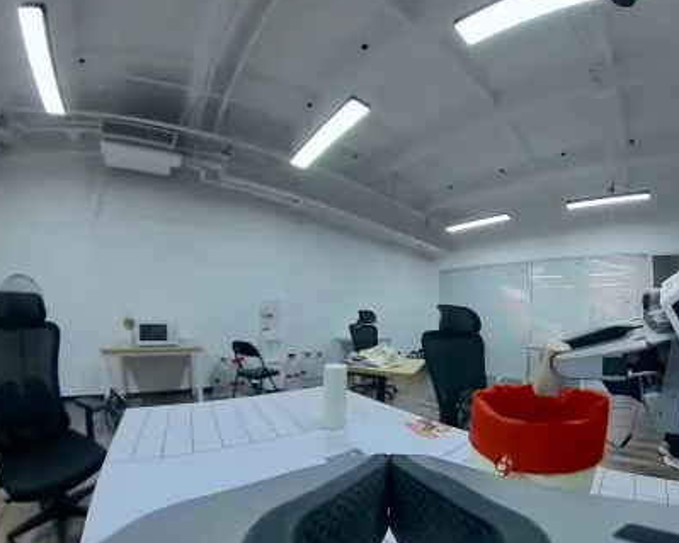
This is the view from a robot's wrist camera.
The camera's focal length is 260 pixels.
From the viewpoint of this shot, is point (x=431, y=162) under 7 meters away?
yes
What is the depth value of point (x=307, y=438)? Tell me briefly.
0.55 meters from the camera.
i need the depth for point (x=625, y=314)
Tell me briefly.
About 2.65 meters.
